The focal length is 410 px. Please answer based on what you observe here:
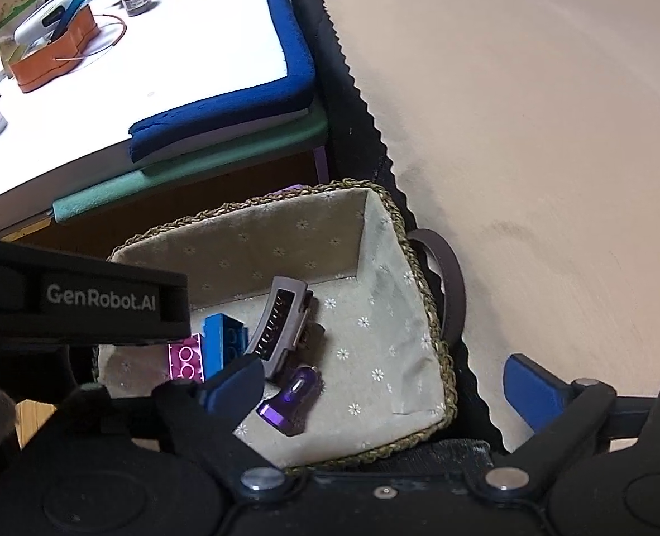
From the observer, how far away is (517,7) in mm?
337

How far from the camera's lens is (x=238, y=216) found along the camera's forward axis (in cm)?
30.1

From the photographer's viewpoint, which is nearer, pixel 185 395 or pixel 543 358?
pixel 185 395

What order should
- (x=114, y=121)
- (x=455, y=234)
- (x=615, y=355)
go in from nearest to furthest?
(x=615, y=355) → (x=455, y=234) → (x=114, y=121)

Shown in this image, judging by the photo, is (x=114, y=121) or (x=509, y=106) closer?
(x=509, y=106)

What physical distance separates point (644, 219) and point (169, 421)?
0.260 m

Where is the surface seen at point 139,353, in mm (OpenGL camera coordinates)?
(-149, -66, -296)

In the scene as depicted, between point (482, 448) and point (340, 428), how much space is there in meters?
0.128

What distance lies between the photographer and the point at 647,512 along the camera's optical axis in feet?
0.125

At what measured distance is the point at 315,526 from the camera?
4.9 cm

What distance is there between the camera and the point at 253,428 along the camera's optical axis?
12.15 inches

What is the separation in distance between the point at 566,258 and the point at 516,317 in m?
0.044

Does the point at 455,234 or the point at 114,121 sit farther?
the point at 114,121

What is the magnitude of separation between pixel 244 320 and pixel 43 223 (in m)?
0.333

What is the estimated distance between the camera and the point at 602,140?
0.231 m

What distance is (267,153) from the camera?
1.488 ft

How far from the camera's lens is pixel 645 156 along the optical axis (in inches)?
8.59

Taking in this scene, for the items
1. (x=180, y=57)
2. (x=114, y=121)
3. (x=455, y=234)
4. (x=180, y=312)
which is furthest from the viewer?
(x=180, y=57)

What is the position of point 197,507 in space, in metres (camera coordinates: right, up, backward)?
(-0.020, -0.034, -0.051)

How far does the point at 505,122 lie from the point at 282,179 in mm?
305

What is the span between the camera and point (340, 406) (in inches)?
12.21

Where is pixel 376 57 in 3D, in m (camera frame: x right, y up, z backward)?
(0.035, 0.179, -0.324)

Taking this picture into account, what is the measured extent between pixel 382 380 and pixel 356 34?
306mm
